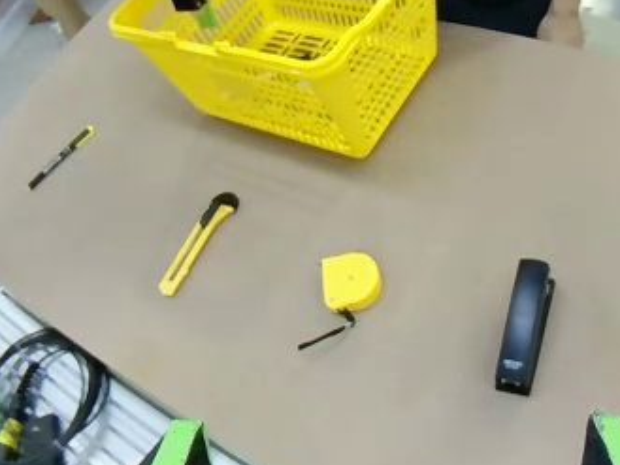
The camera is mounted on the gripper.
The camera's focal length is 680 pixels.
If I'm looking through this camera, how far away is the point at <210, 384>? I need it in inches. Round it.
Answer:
27 inches
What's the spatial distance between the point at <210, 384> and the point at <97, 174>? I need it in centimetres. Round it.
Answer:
40 centimetres
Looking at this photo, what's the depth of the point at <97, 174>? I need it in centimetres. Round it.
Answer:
94 centimetres
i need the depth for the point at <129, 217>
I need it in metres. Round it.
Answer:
0.87 metres
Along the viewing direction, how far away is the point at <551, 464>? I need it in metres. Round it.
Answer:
0.54 metres
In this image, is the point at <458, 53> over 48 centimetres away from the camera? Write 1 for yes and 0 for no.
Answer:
1
